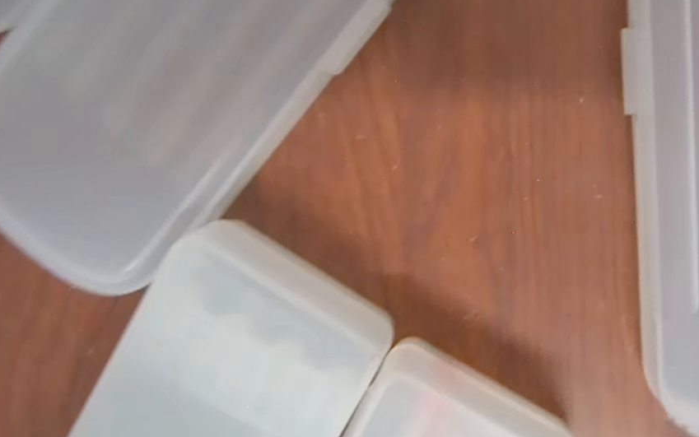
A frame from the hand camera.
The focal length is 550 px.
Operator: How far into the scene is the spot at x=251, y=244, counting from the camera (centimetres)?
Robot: 18.8 cm
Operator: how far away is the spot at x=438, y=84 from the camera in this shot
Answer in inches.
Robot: 7.1 in
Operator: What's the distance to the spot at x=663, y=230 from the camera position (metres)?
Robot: 0.156 m
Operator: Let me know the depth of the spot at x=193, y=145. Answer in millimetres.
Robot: 192 mm
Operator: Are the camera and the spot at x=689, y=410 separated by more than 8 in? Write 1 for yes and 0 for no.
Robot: 0
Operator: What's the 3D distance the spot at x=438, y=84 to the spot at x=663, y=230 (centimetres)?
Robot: 8.5 cm
